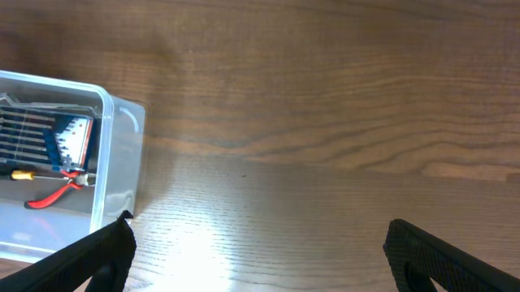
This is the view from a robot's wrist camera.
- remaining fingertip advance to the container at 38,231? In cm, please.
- ~20.8 cm
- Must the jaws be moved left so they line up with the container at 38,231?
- yep
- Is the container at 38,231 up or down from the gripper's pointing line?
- down
